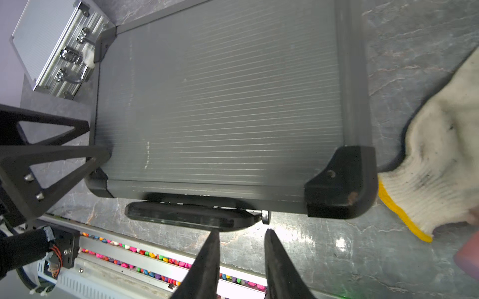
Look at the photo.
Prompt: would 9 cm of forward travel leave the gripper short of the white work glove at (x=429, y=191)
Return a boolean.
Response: false

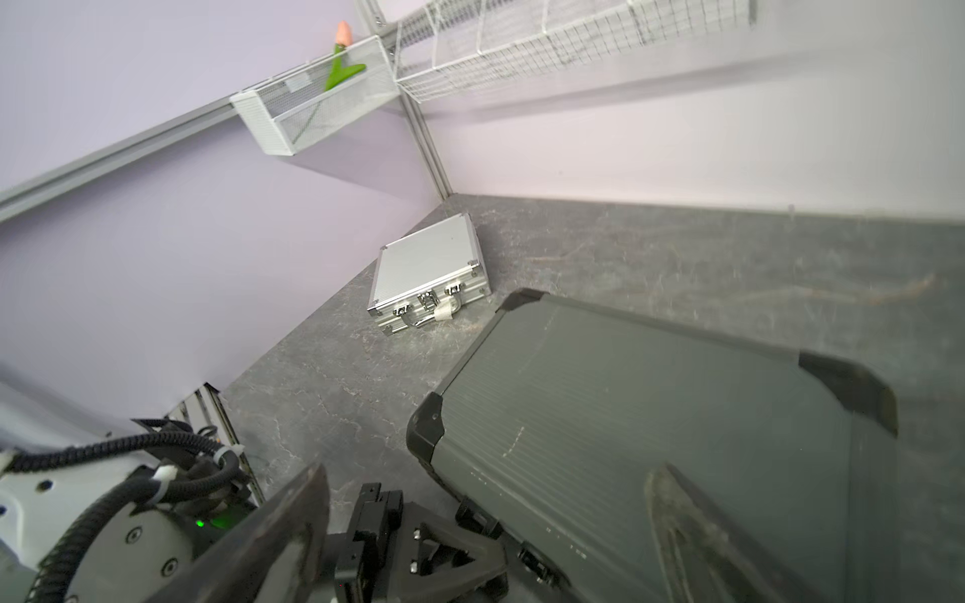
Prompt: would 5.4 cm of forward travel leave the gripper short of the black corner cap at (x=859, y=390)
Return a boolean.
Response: true

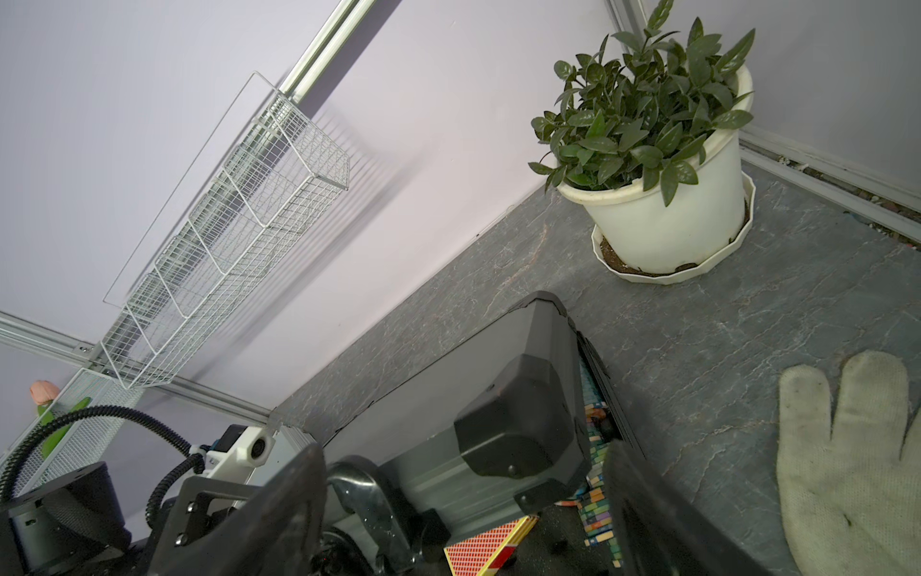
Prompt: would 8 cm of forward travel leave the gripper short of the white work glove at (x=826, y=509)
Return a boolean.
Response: false

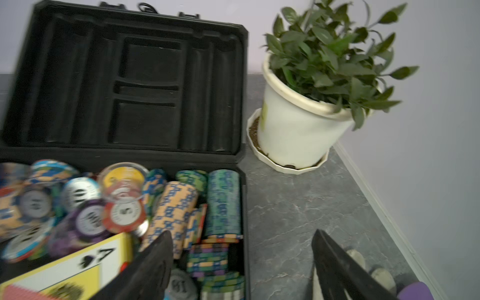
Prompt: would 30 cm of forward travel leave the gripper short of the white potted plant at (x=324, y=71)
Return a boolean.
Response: false

